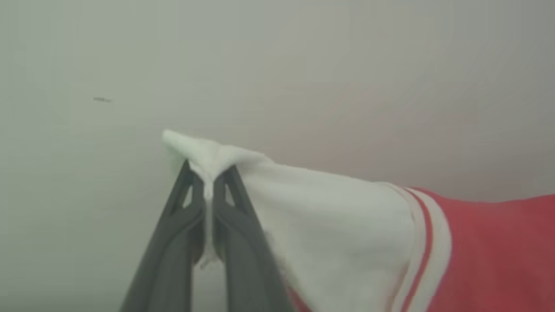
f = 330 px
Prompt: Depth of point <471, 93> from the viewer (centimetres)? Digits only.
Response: 30.3

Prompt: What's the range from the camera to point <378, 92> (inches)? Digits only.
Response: 11.2

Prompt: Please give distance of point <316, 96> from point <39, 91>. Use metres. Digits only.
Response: 0.221

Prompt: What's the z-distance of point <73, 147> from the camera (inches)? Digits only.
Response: 10.0

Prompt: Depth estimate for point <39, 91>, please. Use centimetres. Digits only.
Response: 22.5

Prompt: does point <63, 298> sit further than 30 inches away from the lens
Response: No.

